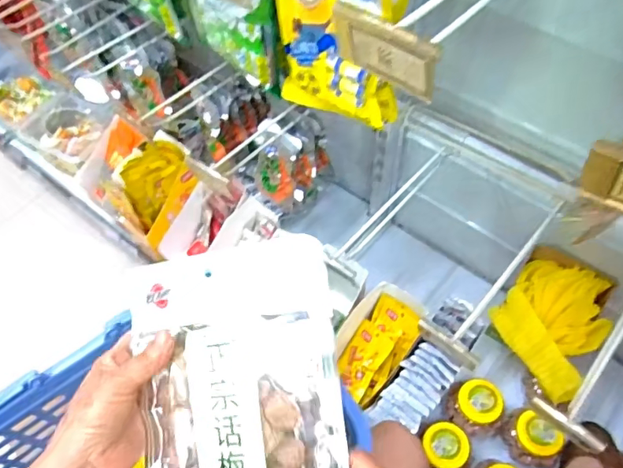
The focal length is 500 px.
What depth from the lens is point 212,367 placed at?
0.37 meters

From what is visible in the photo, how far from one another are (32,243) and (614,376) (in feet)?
5.61

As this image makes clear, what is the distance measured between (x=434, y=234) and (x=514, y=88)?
0.45m

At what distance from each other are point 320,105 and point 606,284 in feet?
1.95

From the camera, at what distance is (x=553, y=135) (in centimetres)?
75.8

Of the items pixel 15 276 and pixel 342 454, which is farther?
pixel 15 276

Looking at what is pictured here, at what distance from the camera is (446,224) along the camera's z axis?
1.16 m

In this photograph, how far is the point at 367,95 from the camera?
0.61m

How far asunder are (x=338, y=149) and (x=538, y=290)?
52.4cm

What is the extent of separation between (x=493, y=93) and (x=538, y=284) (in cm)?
34.2

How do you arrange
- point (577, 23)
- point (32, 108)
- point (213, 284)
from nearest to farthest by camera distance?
1. point (213, 284)
2. point (577, 23)
3. point (32, 108)

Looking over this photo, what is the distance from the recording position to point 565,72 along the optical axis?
72.3 centimetres

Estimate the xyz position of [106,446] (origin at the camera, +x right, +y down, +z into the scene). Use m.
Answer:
(-0.144, 0.150, 0.344)

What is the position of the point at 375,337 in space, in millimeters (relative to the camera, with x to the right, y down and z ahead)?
(123, 199, 938)

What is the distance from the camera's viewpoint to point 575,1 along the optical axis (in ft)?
1.94

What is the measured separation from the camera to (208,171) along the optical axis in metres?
0.74

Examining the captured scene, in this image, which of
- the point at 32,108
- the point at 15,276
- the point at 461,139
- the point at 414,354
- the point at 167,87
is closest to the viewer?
the point at 461,139

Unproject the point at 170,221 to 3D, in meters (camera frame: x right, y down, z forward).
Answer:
(-0.297, -0.024, 1.073)

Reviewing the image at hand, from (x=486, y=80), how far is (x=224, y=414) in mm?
660

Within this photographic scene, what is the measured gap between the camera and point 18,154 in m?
1.43

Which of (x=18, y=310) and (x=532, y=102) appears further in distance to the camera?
(x=18, y=310)

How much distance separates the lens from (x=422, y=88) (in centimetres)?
33.8
